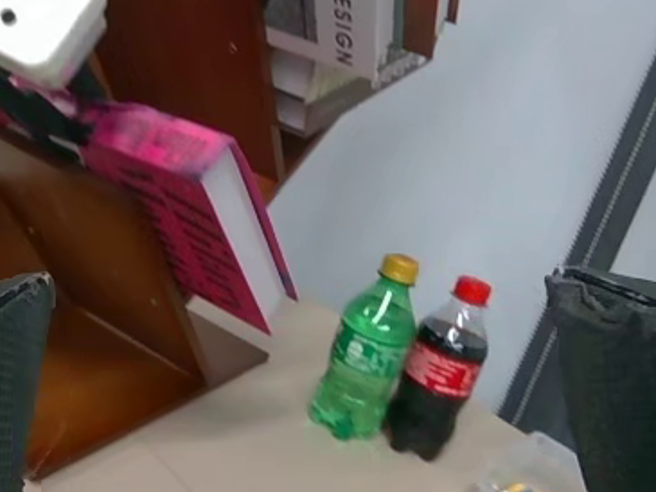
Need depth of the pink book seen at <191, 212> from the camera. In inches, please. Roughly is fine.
Estimated at 15 in.
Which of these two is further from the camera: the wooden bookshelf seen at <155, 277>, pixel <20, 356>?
My answer is the wooden bookshelf seen at <155, 277>.
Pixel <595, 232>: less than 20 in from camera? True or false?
False.
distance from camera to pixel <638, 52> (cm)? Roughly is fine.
Roughly 85 cm from the viewpoint.
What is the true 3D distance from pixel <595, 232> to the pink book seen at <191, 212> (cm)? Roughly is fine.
My estimate is 63 cm.
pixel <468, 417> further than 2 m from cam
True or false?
False.
